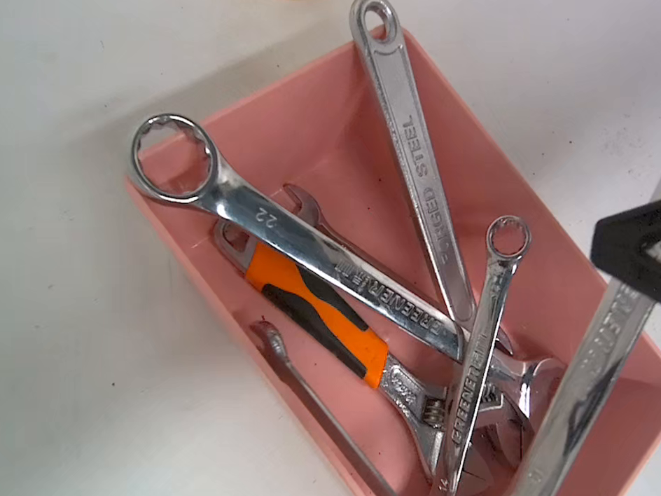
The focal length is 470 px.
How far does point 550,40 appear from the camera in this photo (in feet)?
1.290

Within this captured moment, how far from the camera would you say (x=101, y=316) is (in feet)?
0.842

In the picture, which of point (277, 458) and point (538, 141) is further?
point (538, 141)

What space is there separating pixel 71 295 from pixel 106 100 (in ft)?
0.364

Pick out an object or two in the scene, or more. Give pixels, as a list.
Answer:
- long chrome combination wrench (583,387)

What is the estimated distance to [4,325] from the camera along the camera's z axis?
24.8 cm

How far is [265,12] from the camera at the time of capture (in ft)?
1.128

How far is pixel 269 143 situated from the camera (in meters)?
0.263

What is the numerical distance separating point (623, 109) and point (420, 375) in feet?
0.950

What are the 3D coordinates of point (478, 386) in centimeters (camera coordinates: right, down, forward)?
(7.8, 6.8, 23.2)

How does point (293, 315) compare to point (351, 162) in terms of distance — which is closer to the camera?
point (293, 315)

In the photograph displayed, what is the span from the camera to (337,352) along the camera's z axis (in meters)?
0.260

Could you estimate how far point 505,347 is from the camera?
0.278 m

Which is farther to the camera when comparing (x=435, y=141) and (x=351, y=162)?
(x=351, y=162)

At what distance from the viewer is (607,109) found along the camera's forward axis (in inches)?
14.99

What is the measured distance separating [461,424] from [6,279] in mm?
241

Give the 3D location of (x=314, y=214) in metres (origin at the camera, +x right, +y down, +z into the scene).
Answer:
(-0.008, -0.018, 0.292)

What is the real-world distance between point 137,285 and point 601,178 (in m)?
0.335
